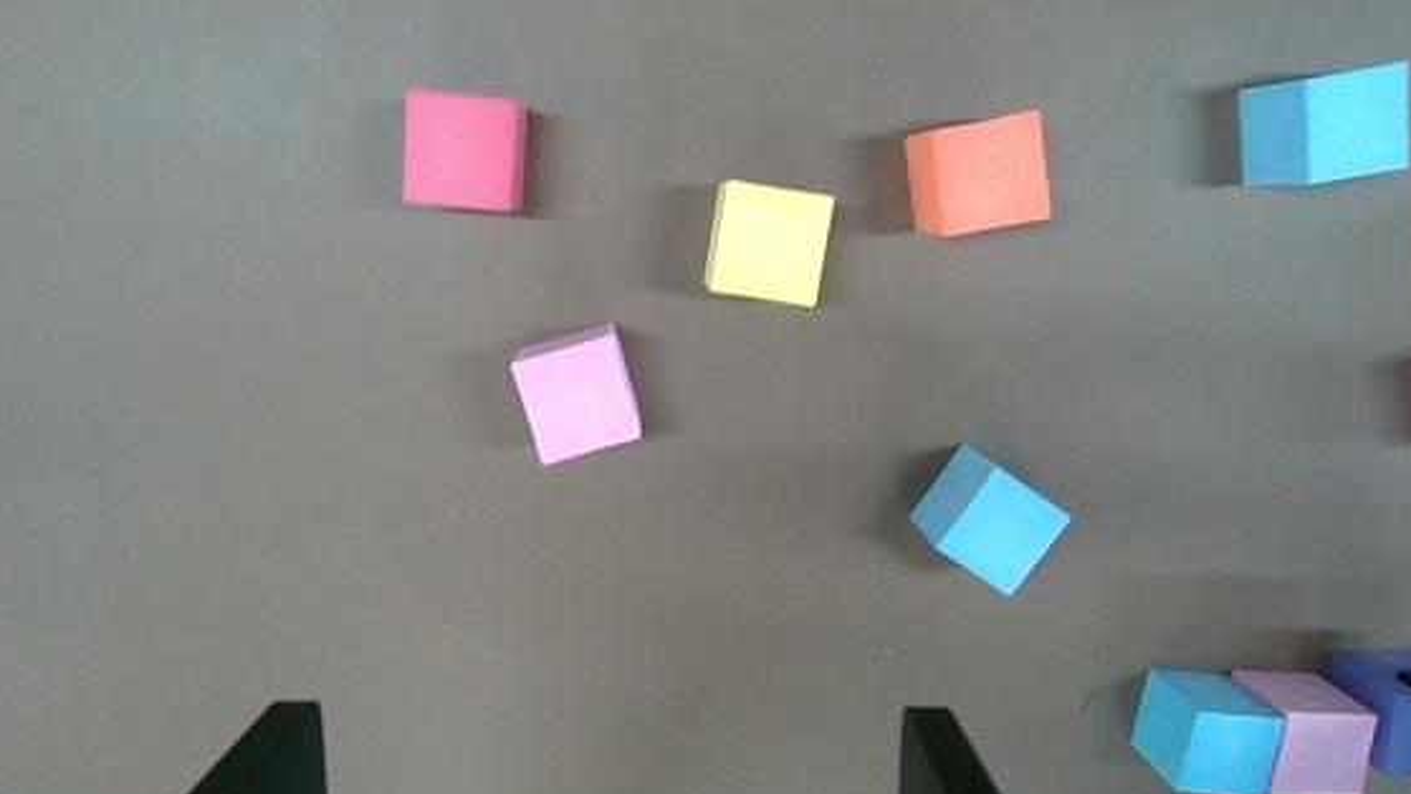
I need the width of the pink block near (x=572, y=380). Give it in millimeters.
61
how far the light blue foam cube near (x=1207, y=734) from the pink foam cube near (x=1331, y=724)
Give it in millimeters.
82
